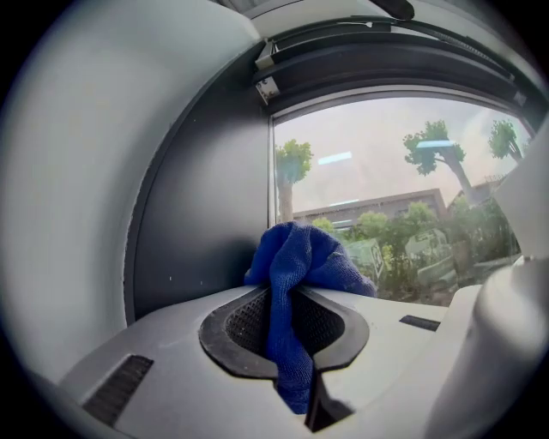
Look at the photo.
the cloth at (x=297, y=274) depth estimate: 89 mm
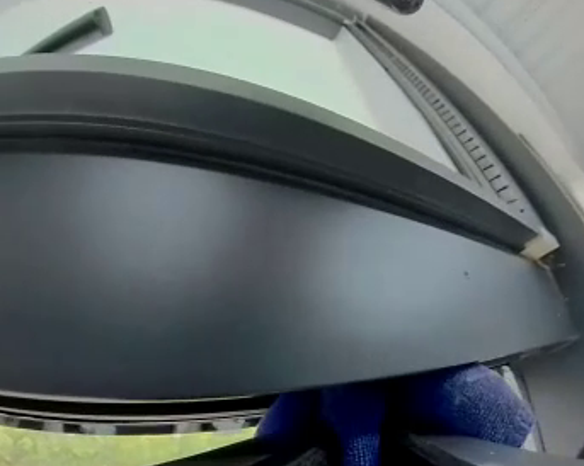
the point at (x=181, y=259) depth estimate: 69 mm
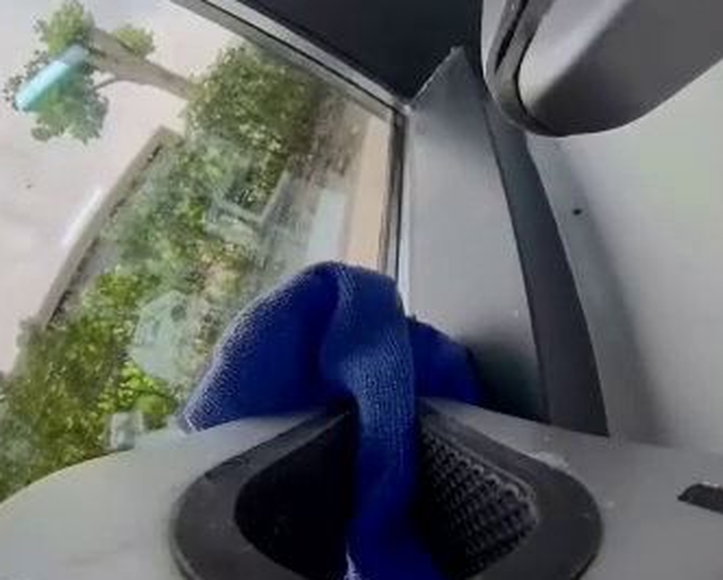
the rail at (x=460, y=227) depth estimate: 168 mm
